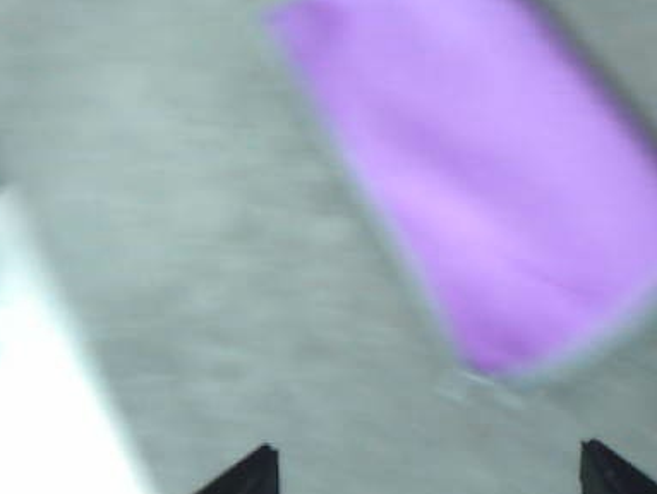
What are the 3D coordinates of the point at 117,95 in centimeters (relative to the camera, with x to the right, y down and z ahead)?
(-13.1, -9.5, 51.6)

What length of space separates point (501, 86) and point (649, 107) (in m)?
0.07

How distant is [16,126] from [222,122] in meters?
0.20

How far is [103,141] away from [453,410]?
0.981ft

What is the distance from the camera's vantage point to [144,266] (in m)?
0.48

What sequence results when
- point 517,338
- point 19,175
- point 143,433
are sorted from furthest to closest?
1. point 19,175
2. point 143,433
3. point 517,338

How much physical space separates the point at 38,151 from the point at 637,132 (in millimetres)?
409

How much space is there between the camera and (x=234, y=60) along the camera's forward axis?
0.46 metres

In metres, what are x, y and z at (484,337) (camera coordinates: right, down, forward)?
(0.067, 0.039, 0.328)

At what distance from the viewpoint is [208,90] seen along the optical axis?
1.532 ft

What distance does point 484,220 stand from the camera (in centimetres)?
33.9

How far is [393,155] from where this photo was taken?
37.0cm

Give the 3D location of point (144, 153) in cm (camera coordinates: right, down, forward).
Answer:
(-11.0, -5.6, 49.4)

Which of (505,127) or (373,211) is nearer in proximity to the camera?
(505,127)

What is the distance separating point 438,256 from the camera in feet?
1.15

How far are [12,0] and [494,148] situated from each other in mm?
417

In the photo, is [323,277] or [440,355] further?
[323,277]

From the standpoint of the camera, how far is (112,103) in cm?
51.9

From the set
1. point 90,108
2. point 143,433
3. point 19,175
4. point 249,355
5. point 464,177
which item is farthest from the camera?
point 19,175

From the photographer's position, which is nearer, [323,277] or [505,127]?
[505,127]

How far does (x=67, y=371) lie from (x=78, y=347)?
0.02m

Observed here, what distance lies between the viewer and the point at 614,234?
0.30 meters

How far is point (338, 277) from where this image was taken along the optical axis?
0.39 meters
